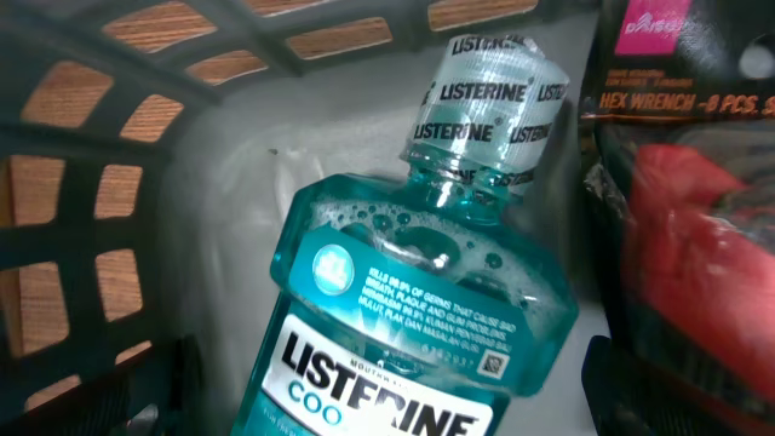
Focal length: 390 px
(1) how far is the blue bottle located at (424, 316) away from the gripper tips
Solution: 1.9cm.
